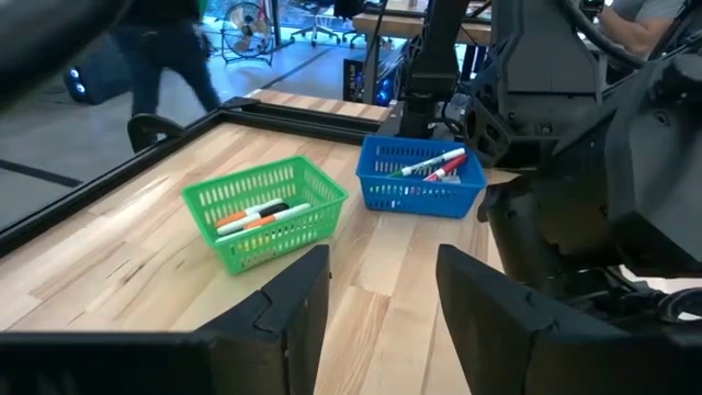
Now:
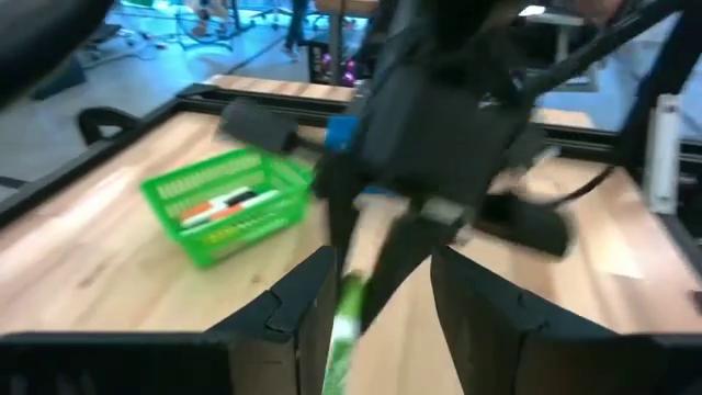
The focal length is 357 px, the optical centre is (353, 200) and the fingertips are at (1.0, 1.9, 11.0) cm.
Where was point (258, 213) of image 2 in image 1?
[290, 225]
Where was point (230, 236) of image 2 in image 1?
[263, 245]
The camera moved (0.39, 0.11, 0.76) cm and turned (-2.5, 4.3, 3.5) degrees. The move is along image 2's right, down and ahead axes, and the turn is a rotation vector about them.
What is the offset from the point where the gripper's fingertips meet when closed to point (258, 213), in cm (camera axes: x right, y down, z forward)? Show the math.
Match in image 1: (290, 225)
Lens distortion: small
With the camera's turn undone = (290, 225) rotated by (2.5, -4.3, -3.5) degrees = (263, 214)
Disparity in x = 263 - 258 = 5 px, too small to triangulate
Depth ≈ 34.9 cm
Right of the camera = (x - centre x) * depth / focal length = (258 - 353) * 34.9 / 357 = -9.3 cm
Down from the camera = (y - centre y) * depth / focal length = (213 - 200) * 34.9 / 357 = 1.3 cm
From the fingertips = (right, down, depth) - fingertips = (-9.3, 1.3, 34.9) - (1.0, 1.9, 11.0) = (-10.3, -0.6, 23.9) cm
Would closing now pinch that exact spot? no
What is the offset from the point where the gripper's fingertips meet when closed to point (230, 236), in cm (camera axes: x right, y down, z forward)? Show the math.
Match in image 1: (263, 245)
Lens distortion: small
With the camera's turn undone = (263, 245) rotated by (2.5, -4.3, -3.5) degrees = (237, 236)
Disparity in x = 237 - 230 = 7 px, too small to triangulate
Depth ≈ 34.3 cm
Right of the camera = (x - centre x) * depth / focal length = (230 - 353) * 34.3 / 357 = -11.8 cm
Down from the camera = (y - centre y) * depth / focal length = (236 - 200) * 34.3 / 357 = 3.5 cm
From the fingertips = (right, down, depth) - fingertips = (-11.8, 3.5, 34.3) - (1.0, 1.9, 11.0) = (-12.8, 1.6, 23.3) cm
Would closing now pinch that exact spot? no
